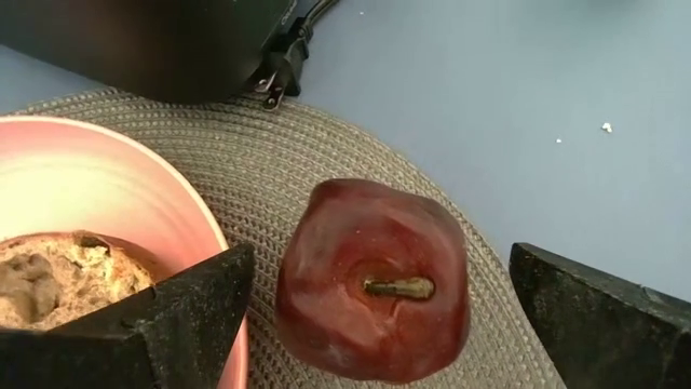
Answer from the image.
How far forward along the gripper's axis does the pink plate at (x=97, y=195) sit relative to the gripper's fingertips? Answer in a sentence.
In the gripper's forward direction, the gap from the tips to the pink plate at (x=97, y=195) measures 54 millimeters.

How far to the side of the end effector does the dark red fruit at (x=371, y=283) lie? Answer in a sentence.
The left/right gap between the gripper fingers and the dark red fruit at (x=371, y=283) measures 4 millimeters to the left.

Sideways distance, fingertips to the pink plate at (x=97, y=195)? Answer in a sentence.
The side-to-side move that centers the gripper on the pink plate at (x=97, y=195) is 127 millimeters to the left.

